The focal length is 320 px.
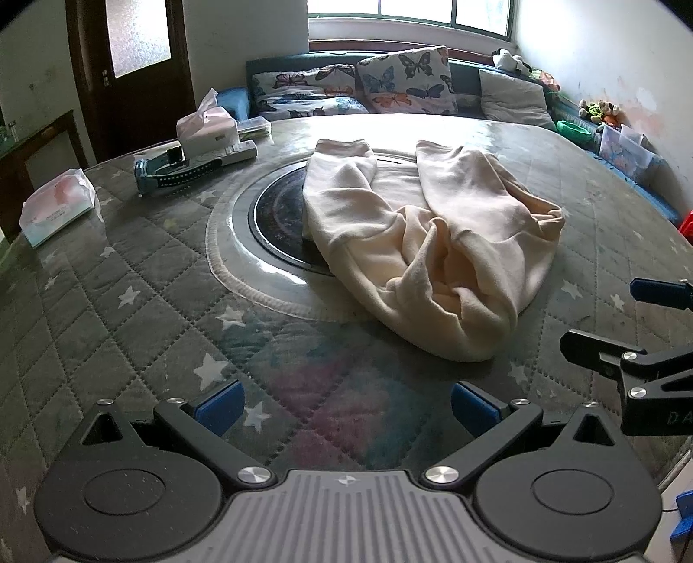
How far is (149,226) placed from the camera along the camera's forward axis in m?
0.30

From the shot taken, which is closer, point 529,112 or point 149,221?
point 149,221

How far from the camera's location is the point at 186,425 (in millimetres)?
79

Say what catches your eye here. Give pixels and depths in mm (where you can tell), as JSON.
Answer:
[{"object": "cream fleece garment", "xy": [433, 243], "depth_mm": 208}, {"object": "round glass turntable", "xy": [277, 225]}, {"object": "round table", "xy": [130, 269], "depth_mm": 254}]

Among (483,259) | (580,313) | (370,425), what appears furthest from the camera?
(580,313)

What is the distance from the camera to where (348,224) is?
0.793 feet

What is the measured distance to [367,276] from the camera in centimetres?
21.9

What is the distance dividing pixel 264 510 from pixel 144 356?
0.628ft

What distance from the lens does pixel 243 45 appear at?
143.7 centimetres

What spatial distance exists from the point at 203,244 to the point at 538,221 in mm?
323

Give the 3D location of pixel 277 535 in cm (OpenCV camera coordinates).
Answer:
(-1.2, 4.0, 4.5)

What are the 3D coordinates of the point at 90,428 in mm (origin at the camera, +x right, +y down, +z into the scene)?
(-76, 37, 67)

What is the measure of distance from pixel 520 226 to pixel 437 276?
0.12 m

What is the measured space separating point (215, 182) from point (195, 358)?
0.862 feet

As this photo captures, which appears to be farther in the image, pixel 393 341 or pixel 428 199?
pixel 428 199

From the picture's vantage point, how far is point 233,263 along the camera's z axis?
257mm

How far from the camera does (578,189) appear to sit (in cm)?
38.6

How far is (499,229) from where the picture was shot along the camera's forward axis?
25.0 centimetres
